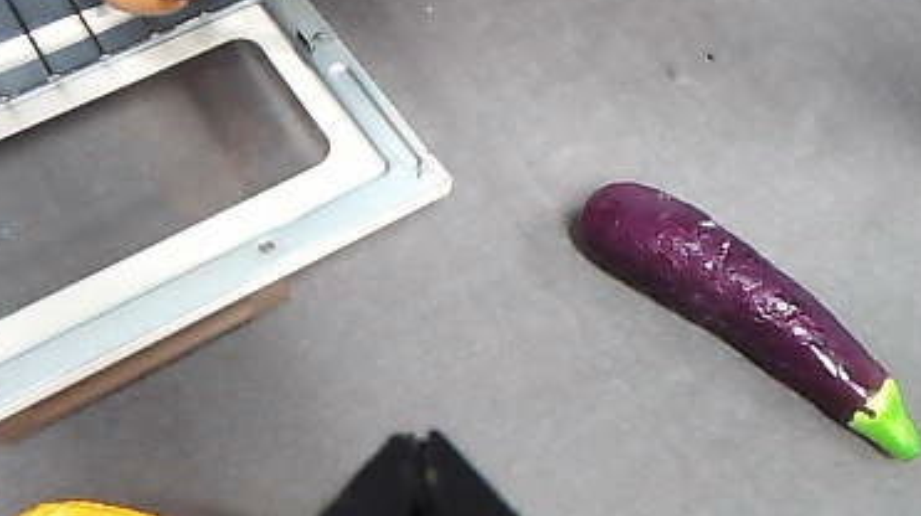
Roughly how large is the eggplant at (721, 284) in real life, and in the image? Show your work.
Actual size: about 15.6 cm
Opposite edges: (591, 199), (905, 404)
Size in pixels = sqrt((905 - 591)^2 + (404 - 199)^2) = 375 px
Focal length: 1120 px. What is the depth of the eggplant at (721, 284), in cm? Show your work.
Distance = focal length * actual size / size in pixels = 1120 * 15.6 / 375 = 46.6 cm
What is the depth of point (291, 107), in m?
0.568
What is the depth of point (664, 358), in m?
0.499
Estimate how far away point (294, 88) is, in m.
0.532
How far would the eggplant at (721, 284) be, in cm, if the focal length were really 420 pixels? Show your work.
Distance = focal length * actual size / size in pixels = 420 * 15.6 / 375 = 17.5 cm
